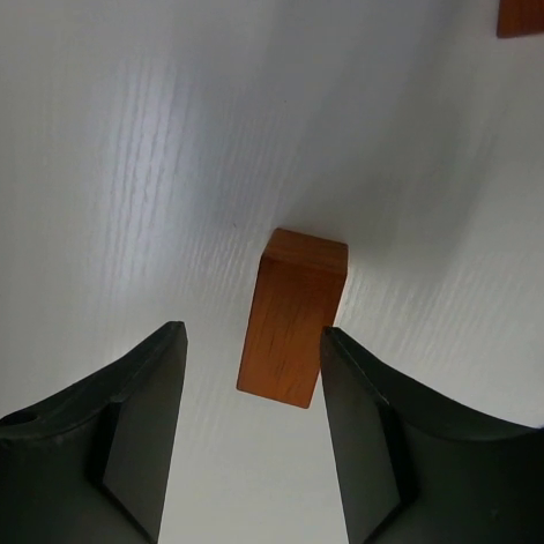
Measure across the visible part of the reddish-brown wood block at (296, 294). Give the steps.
Actual size ≈ 6.3 cm
Edges: (271, 397), (311, 235)
Apparent size = √((311 - 271)² + (397 - 235)²) = 167 px
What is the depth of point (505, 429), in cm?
6.8
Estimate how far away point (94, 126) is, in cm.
17.5
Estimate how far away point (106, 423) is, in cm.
7.5
